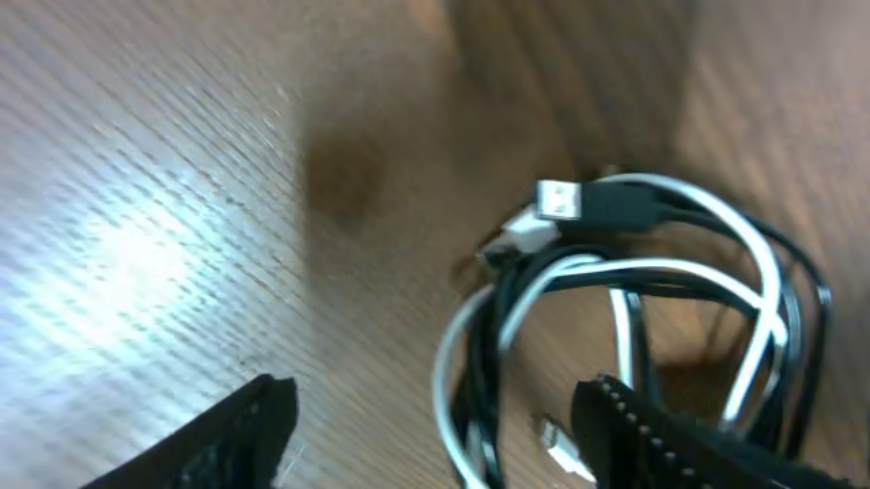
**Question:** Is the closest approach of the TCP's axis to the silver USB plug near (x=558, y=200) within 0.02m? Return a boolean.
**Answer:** False

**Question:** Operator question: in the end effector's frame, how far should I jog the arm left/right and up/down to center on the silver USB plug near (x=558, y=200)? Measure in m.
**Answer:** 0.039m to the right, then 0.023m up.

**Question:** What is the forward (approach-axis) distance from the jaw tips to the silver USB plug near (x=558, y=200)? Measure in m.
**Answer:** Approx. 0.062m.

